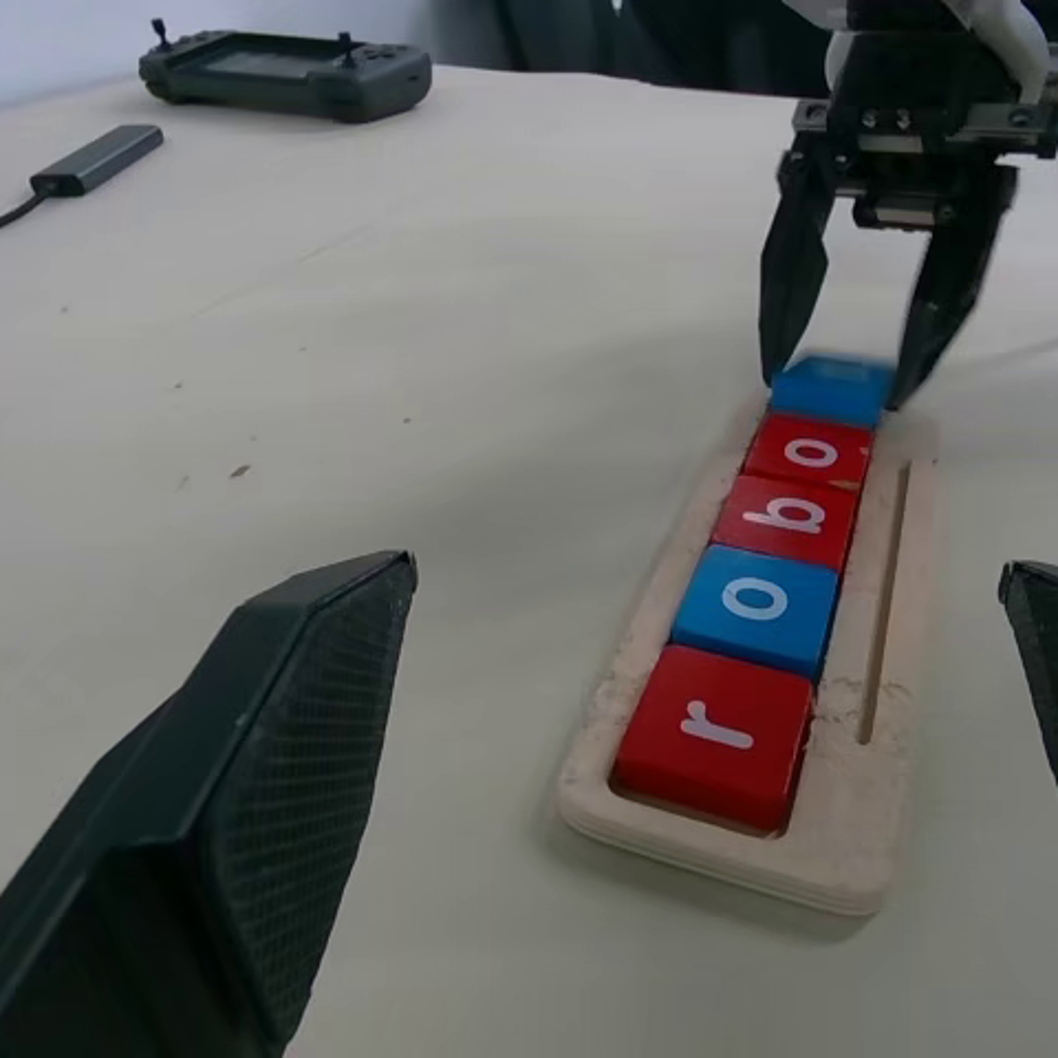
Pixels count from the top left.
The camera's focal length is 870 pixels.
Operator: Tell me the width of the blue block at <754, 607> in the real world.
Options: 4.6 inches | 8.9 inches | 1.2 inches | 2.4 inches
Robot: 1.2 inches
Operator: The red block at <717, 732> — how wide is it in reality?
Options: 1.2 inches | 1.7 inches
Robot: 1.2 inches
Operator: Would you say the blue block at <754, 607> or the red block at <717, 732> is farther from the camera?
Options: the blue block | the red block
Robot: the blue block
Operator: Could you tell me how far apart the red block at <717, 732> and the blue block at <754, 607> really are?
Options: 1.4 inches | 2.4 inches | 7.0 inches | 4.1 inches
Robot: 1.4 inches
